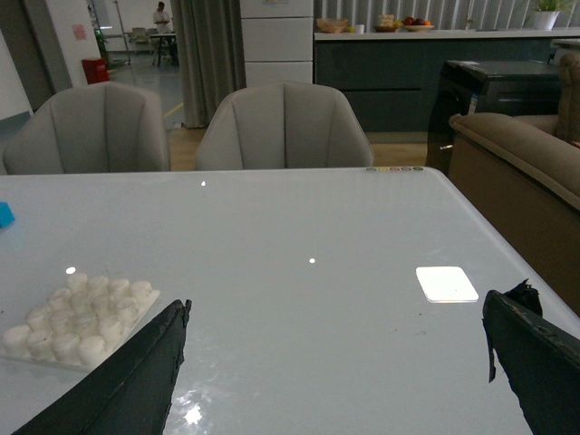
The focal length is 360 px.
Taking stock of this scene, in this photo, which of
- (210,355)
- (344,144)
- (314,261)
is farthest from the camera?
(344,144)

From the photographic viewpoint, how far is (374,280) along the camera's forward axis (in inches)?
20.38

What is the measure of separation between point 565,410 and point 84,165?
4.146 feet

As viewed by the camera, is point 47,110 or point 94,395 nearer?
point 94,395

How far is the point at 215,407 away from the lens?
35.1cm

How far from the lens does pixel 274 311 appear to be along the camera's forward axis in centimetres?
46.6

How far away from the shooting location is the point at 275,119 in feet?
3.360

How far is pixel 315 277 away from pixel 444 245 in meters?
0.232

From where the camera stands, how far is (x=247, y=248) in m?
0.598

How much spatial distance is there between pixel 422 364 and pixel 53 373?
15.67 inches

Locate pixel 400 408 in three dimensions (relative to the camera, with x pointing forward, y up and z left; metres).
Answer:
(0.350, -0.182, -0.107)

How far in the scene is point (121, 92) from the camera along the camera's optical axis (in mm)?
1057

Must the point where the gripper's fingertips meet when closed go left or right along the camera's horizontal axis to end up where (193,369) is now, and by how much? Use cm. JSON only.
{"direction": "left", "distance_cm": 11.3}

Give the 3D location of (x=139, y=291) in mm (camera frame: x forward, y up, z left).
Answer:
(459, -89, 193)

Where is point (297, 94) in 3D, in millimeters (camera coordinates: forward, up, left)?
(1017, 359, -21)

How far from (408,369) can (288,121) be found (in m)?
0.788

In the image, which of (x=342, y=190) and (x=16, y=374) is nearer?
(x=16, y=374)

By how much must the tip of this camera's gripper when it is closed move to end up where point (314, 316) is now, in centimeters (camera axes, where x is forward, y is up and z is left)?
(35.7, -9.8, -2.3)

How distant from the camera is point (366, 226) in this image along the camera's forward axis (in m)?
0.654

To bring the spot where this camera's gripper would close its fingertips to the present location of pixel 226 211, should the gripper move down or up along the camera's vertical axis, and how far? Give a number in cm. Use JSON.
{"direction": "up", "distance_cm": 4.3}

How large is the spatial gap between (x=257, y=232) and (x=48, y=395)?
37.2 centimetres

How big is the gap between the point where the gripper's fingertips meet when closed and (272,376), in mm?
316

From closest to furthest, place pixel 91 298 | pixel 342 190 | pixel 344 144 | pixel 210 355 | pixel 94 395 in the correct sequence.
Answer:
pixel 94 395, pixel 210 355, pixel 91 298, pixel 342 190, pixel 344 144

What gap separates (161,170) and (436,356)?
0.832 meters

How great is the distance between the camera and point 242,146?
1.028m

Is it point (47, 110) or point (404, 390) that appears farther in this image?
point (47, 110)

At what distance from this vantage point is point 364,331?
43.5 cm
